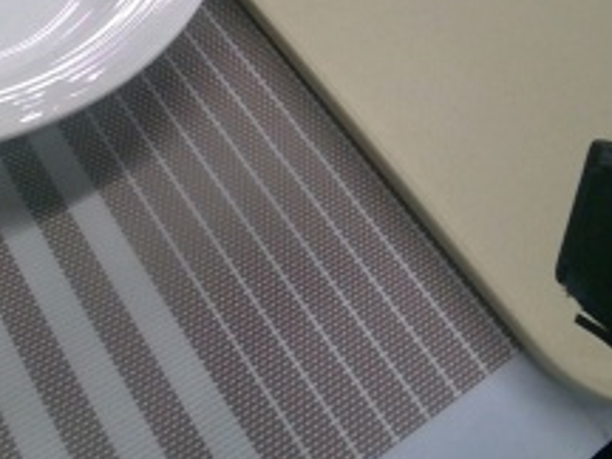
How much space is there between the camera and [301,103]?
231 mm

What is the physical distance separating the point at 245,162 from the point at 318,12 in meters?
0.076

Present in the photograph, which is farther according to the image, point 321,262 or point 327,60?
point 327,60

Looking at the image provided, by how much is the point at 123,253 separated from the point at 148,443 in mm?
58

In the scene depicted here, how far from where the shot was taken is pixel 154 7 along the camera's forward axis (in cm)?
19.8

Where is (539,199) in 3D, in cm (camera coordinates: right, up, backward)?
(8.2, 1.1, -23.3)

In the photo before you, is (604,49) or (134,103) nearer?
(134,103)

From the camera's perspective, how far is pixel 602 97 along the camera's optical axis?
10.20 inches

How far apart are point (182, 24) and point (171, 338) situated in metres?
0.100

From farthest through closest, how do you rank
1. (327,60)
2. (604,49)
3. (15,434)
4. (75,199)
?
(604,49) → (327,60) → (75,199) → (15,434)

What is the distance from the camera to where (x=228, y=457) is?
0.173 meters

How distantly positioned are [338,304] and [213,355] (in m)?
0.044

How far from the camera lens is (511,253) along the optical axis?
22.2 centimetres

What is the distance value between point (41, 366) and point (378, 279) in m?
0.109

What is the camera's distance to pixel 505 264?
220 millimetres

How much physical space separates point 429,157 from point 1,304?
0.507 feet

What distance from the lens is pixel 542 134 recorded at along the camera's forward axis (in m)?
0.246

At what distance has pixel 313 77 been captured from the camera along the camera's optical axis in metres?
0.230

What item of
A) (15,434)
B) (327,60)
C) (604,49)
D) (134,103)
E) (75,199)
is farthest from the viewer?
(604,49)

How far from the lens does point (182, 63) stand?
22.7cm

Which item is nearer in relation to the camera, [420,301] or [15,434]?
[15,434]

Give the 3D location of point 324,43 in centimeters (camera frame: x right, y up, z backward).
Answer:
(0.6, 7.2, -24.2)

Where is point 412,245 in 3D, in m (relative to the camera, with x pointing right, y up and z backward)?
(0.035, -0.005, -0.216)
